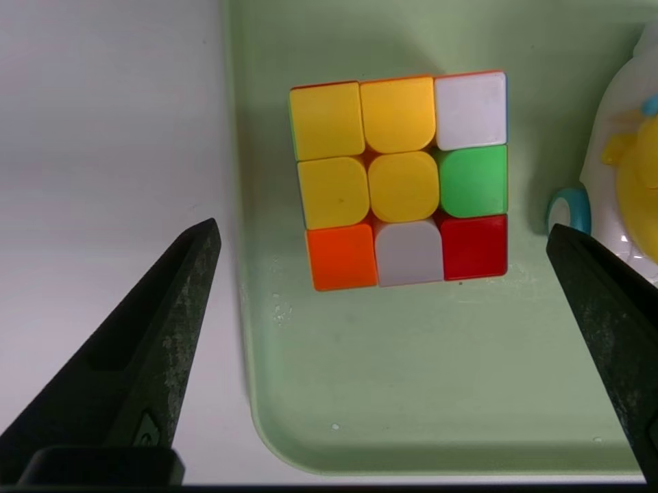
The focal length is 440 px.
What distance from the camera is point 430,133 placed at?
11.3 centimetres

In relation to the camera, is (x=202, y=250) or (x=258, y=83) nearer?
(x=202, y=250)

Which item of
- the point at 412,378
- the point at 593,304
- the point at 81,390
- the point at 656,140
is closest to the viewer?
the point at 81,390

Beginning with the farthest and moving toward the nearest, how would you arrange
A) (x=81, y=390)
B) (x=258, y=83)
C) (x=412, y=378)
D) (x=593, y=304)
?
(x=412, y=378) > (x=258, y=83) > (x=593, y=304) > (x=81, y=390)

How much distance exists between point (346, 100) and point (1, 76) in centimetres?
14.4

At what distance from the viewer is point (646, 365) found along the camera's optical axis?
3.08 inches

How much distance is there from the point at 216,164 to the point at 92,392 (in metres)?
0.120

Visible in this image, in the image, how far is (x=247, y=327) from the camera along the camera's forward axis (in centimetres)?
18.6

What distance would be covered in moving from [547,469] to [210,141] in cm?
20.8

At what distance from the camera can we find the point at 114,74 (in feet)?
0.557

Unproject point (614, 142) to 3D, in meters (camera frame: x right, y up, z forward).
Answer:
(0.095, 0.035, 0.142)

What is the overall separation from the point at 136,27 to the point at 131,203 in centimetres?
6.6

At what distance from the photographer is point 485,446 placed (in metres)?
0.203

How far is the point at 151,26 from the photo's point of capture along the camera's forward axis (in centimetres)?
16.5

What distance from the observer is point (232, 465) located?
0.214 m

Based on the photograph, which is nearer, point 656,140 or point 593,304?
point 593,304

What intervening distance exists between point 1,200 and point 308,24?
0.468 feet

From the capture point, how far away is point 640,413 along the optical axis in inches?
3.18

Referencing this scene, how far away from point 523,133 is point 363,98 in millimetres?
85

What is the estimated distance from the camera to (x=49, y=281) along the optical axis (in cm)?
19.3

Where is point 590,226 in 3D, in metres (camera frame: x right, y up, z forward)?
(0.092, 0.007, 0.150)

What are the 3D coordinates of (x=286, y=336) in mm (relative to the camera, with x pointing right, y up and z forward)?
(-18, -39, 193)

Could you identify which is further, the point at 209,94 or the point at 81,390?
the point at 209,94
